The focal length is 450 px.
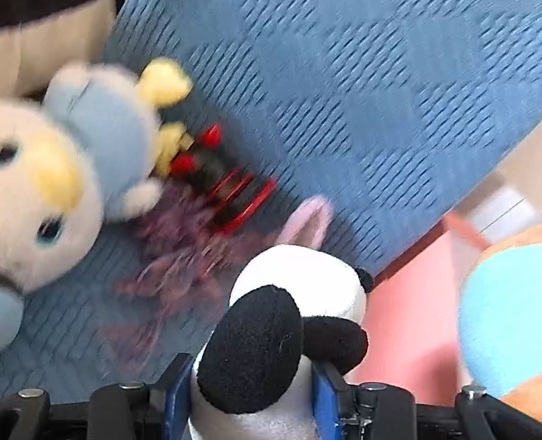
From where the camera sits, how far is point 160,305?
339 mm

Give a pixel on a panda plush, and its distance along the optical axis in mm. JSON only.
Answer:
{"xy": [284, 357], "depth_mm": 124}

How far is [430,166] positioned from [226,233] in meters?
0.195

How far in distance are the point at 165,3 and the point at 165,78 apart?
66mm

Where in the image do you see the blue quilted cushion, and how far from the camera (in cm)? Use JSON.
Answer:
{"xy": [376, 27], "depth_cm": 34.0}

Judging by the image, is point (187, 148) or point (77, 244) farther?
point (187, 148)

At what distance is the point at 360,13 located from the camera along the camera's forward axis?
33.6cm

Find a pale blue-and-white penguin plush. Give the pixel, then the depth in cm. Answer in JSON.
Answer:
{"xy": [21, 198], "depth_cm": 23.4}

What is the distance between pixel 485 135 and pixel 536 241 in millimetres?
165

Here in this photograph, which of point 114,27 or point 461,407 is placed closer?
point 461,407

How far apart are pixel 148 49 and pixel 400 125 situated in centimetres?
23.0

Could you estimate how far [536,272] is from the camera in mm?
209

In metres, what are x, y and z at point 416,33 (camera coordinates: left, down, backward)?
(-0.118, -0.152, -0.335)

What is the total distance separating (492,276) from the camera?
0.226 metres

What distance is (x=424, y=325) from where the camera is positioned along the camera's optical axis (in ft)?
1.244

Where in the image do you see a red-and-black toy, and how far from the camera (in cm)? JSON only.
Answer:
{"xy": [229, 180], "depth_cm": 41.2}

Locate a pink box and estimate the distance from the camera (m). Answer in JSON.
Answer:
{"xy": [410, 313], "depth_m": 0.410}

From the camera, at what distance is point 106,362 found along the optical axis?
0.980 ft

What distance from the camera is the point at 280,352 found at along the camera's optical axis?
0.124m

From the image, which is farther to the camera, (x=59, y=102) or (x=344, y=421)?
(x=59, y=102)

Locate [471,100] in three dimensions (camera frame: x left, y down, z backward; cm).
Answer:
(-16.9, -10.4, -35.2)

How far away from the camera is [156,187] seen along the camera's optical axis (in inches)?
13.80
